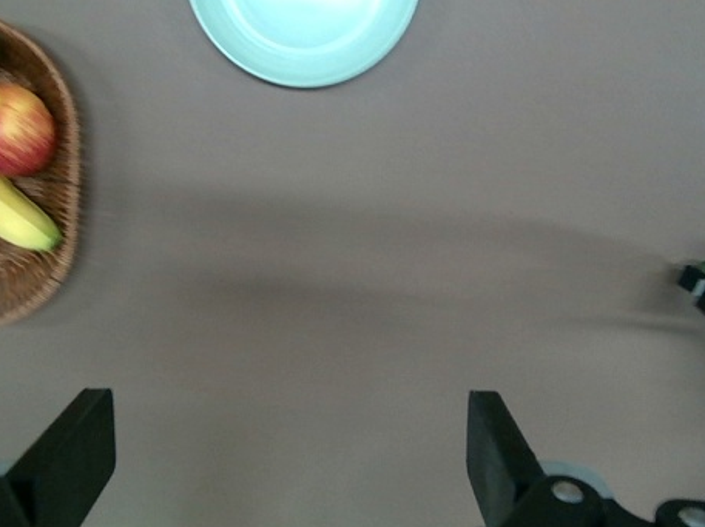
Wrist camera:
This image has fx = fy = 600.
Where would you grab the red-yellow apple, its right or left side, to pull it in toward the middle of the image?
right
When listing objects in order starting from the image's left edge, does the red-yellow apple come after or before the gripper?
before
